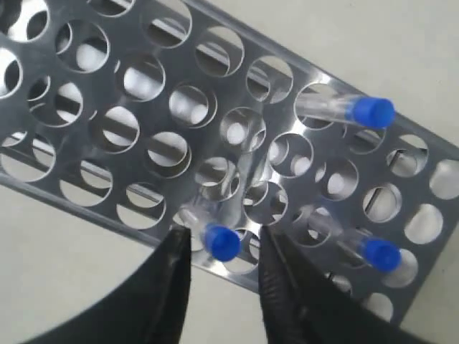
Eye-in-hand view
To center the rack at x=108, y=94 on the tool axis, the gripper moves 50 mm left and 44 mm up.
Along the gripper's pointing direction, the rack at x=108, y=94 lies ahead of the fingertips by 50 mm.
